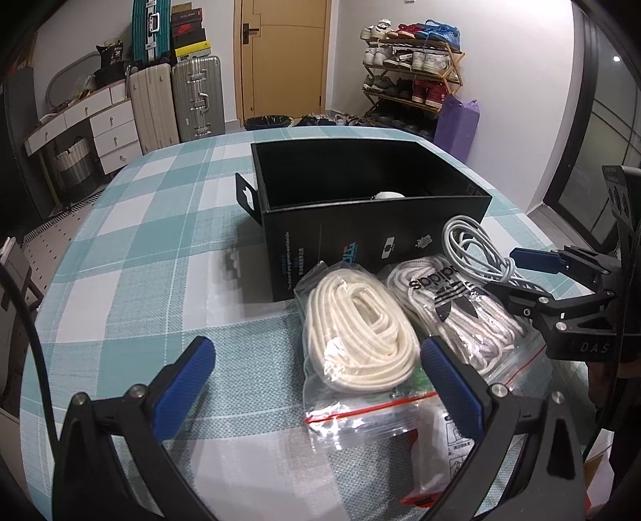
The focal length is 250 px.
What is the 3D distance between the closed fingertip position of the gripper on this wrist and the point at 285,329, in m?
0.035

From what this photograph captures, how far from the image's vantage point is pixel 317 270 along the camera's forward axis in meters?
0.149

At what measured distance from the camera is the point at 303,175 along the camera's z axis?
0.756 ft

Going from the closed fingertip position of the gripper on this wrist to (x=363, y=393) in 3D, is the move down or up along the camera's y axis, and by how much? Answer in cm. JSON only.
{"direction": "down", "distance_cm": 2.1}

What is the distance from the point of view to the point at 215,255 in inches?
7.87

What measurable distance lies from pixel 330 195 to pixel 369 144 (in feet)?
0.225

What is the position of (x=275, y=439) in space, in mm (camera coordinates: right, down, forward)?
(-24, 93, 107)

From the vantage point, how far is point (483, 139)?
42.48 inches

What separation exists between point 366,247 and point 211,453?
0.157 metres

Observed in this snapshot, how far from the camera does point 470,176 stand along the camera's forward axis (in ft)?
1.232

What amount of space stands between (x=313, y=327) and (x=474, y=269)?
0.385ft

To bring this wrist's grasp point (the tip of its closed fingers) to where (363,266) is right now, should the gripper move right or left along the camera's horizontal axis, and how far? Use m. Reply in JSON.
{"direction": "right", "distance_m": 0.032}

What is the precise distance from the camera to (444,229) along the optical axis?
0.156 metres

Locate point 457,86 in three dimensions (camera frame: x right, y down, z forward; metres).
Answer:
(0.832, -1.080, 1.007)

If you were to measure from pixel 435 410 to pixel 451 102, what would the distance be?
1410 millimetres

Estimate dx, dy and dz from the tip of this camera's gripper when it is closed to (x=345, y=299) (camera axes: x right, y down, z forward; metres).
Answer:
(0.014, -0.017, 0.000)

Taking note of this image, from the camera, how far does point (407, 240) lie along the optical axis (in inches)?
6.45

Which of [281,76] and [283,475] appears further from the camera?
[281,76]

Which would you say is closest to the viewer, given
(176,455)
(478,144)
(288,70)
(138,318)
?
(176,455)

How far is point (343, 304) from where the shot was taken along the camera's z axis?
0.418 feet

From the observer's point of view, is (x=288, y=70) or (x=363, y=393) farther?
(x=288, y=70)

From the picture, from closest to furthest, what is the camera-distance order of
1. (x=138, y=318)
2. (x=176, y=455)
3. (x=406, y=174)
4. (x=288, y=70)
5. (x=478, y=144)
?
(x=176, y=455) → (x=138, y=318) → (x=406, y=174) → (x=478, y=144) → (x=288, y=70)

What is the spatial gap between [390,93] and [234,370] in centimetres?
172.5

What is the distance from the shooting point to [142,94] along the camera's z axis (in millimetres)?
1001

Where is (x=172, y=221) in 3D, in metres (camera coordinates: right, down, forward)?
(-0.161, -0.049, 0.232)

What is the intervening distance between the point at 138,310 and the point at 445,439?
8.65 inches

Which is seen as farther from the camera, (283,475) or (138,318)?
(138,318)
